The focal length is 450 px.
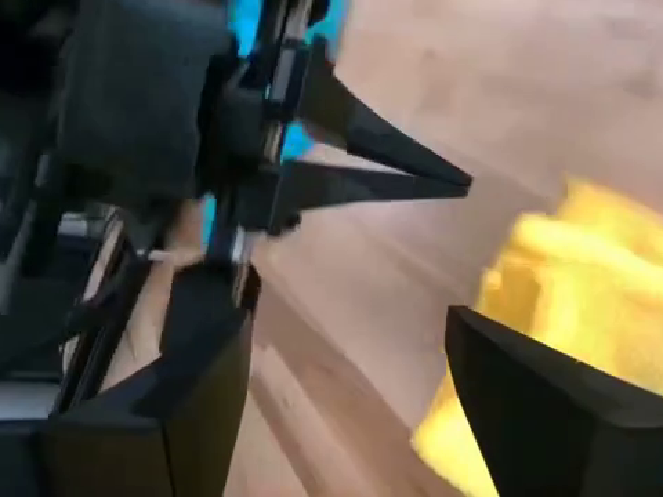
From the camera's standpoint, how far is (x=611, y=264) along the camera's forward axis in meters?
0.183

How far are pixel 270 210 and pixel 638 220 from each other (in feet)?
0.482

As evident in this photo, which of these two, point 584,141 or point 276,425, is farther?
point 276,425

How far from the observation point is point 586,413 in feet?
0.203

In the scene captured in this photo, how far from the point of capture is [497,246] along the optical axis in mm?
223

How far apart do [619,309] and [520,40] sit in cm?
14.1

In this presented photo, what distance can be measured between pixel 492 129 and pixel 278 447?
0.242m

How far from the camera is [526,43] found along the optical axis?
0.230 m

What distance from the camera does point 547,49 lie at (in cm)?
22.2

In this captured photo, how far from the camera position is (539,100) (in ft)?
0.725

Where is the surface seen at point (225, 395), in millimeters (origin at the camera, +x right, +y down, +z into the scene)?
(-20, 27, 82)

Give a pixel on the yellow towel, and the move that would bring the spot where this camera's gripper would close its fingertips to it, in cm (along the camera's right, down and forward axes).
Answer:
[613, 276], offset (10.8, -0.8, 7.4)

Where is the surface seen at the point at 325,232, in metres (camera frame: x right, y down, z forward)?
(-0.005, -0.011, 0.309)

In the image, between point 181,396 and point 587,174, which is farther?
point 587,174

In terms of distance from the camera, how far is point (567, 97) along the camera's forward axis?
0.697 ft

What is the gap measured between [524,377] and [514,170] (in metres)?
0.170

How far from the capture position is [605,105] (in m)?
0.200

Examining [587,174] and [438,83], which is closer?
[587,174]
